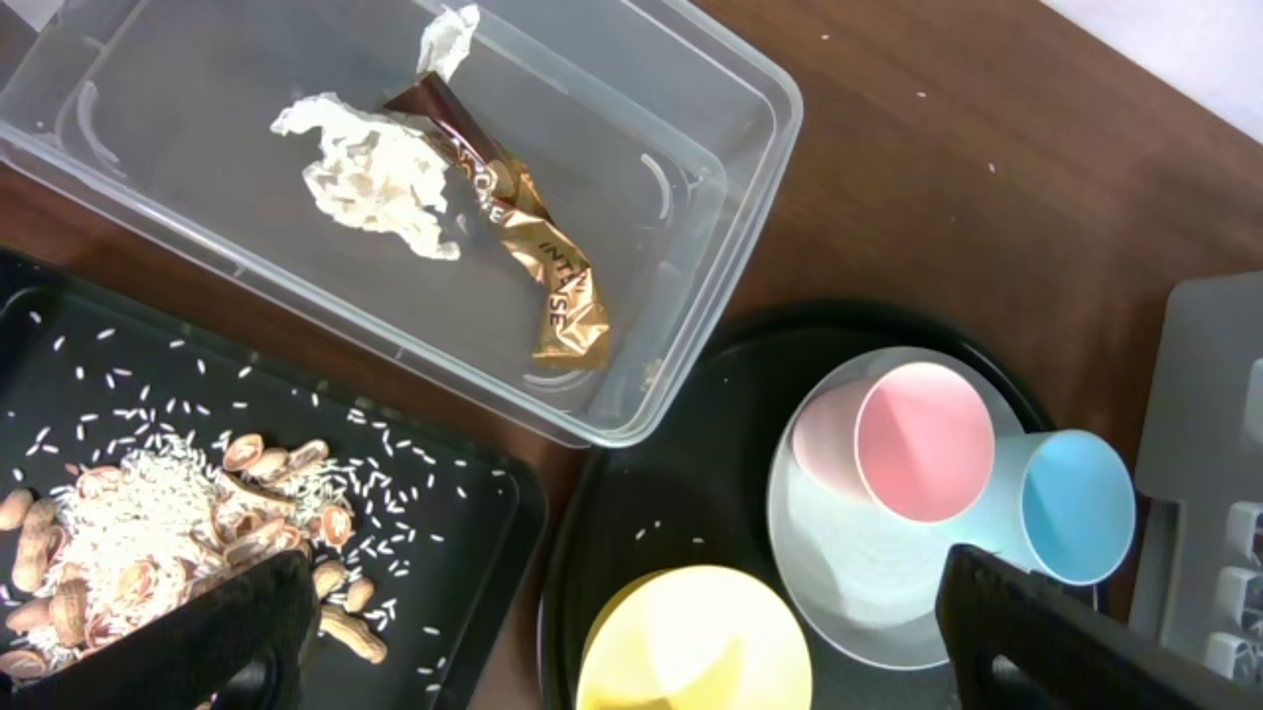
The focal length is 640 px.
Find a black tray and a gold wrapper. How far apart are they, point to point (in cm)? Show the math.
Black tray: pixel (458, 588), depth ≈ 32.6 cm
Gold wrapper: pixel (573, 346), depth ≈ 32.9 cm
Offset in the image plane ≈ 13.7 cm
Depth offset = 32.9 - 32.6 = 0.3 cm
Total distance = √(offset in the image plane² + depth offset²) = √(13.7² + 0.3²) = 13.7 cm
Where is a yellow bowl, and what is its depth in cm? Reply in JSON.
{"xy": [695, 639], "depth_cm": 35.0}
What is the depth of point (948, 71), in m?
0.449
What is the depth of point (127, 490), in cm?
28.9
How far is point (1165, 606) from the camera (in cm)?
40.7
